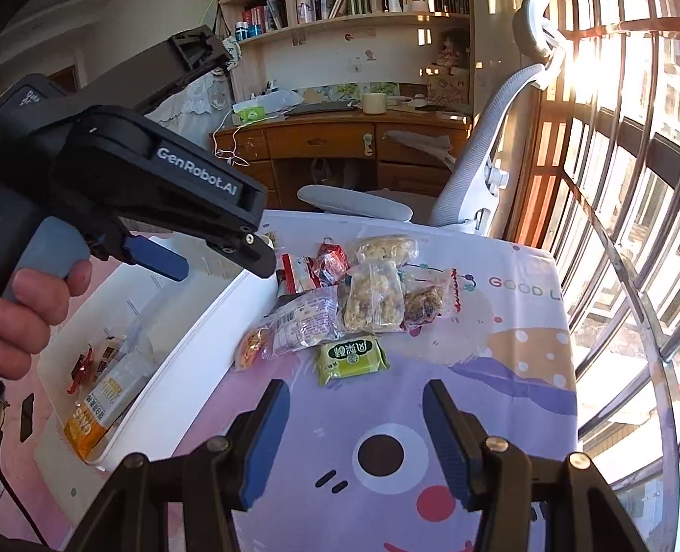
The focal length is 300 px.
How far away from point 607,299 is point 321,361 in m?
1.251

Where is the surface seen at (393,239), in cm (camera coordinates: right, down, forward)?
(7.2, -5.1, 40.4)

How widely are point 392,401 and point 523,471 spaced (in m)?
0.220

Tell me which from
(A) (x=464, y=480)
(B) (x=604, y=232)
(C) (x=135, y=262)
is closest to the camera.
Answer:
(A) (x=464, y=480)

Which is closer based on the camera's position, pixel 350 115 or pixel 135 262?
pixel 135 262

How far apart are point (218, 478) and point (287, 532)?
0.633 feet

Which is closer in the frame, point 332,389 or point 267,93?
point 332,389

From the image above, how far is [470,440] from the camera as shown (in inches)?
2.88

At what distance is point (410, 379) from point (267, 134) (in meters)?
1.220

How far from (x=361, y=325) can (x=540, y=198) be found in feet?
2.261

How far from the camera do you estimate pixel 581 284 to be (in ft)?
1.528

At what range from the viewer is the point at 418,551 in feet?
0.499

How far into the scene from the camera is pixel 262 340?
0.317 metres

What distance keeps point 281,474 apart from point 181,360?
0.448 feet

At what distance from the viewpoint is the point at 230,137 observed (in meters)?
1.232

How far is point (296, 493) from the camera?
0.204m

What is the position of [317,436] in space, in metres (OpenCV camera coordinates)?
(-0.022, 0.145, 0.245)

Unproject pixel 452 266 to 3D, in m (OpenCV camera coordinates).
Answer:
(0.159, -0.015, 0.406)

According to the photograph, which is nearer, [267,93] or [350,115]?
[350,115]

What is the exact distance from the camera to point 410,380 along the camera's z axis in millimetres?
279

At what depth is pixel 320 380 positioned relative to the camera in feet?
0.958

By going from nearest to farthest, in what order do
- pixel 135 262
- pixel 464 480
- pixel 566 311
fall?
1. pixel 464 480
2. pixel 135 262
3. pixel 566 311

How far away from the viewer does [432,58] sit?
1143mm
